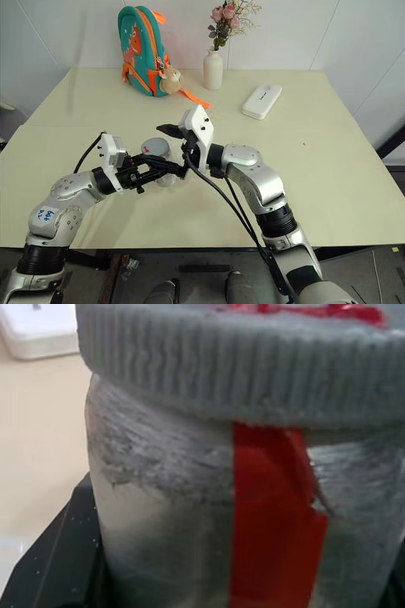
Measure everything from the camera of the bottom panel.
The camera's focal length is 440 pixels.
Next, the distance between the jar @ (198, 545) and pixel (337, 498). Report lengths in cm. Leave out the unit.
1.8
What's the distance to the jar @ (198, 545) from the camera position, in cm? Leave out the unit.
5.4
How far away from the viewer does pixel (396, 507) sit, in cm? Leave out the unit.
5.8
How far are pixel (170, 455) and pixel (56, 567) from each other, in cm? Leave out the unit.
2.5
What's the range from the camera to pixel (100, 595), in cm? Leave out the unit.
6.2
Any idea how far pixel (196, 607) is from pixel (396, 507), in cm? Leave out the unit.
2.9
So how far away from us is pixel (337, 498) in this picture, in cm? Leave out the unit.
5.4
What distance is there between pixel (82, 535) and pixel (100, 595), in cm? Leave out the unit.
1.0
